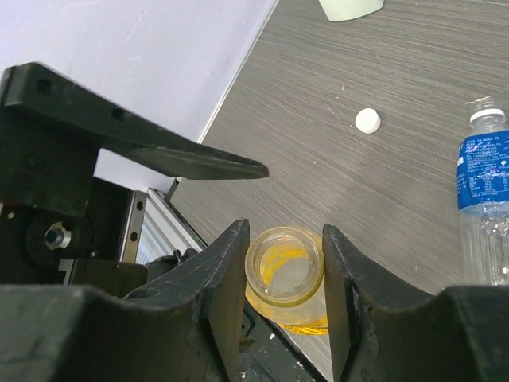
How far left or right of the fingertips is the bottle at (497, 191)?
185 mm right.

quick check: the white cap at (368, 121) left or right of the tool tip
Right.

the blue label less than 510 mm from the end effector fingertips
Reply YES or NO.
YES.

